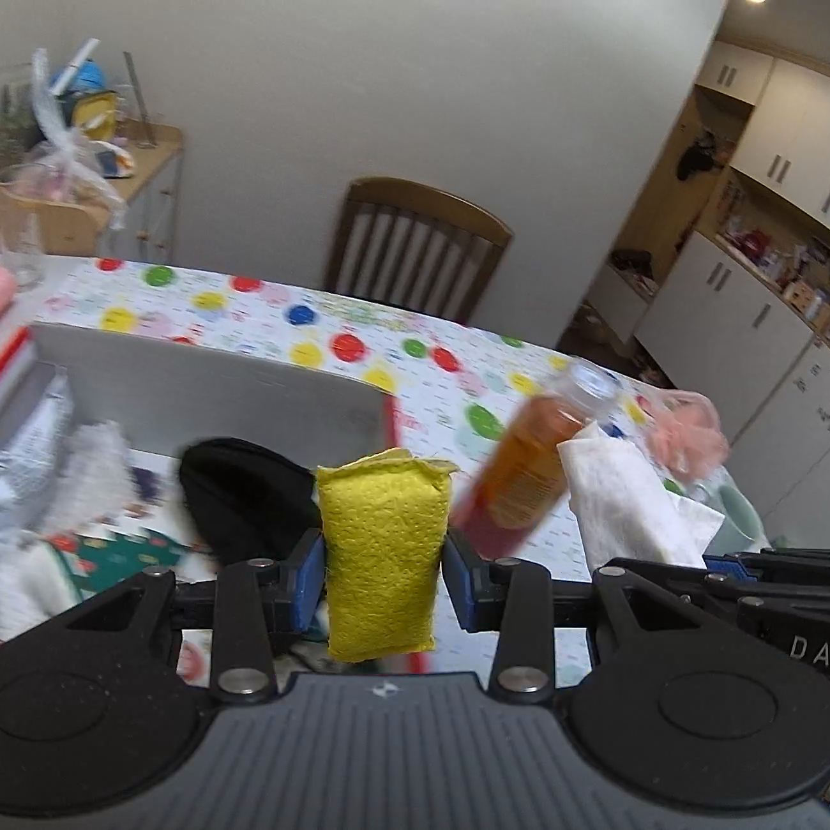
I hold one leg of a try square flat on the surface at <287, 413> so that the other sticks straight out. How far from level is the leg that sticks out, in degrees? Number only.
6

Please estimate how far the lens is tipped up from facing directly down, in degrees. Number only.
52

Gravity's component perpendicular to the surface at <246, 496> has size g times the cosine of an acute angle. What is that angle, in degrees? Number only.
44

